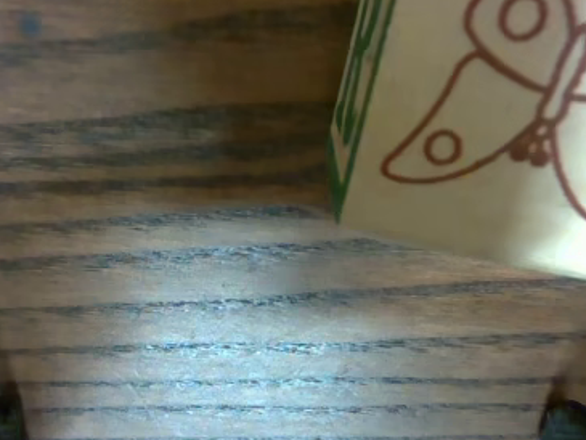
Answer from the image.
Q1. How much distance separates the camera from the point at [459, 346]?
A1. roughly 8.9cm

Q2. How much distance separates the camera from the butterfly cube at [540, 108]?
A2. roughly 4.4cm

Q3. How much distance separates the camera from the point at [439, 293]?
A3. roughly 8.5cm

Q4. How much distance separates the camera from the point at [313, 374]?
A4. roughly 9.2cm

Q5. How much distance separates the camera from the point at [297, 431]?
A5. roughly 9.7cm

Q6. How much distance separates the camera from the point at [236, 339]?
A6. roughly 8.9cm

